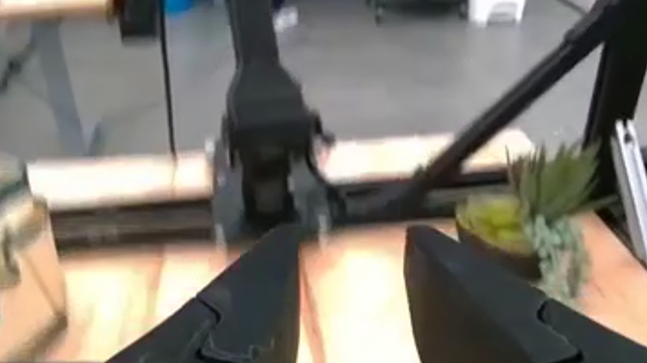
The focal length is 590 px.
Please tell me the depth of the point at [17, 37] as seen from the camera. approximately 304.0 centimetres
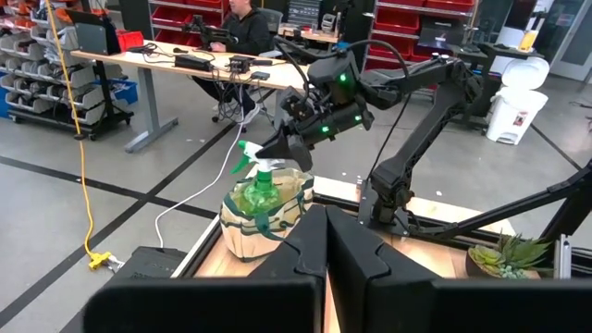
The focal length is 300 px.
Please tell me the depth of the point at [521, 222] as seen from the camera. approximately 216.4 centimetres
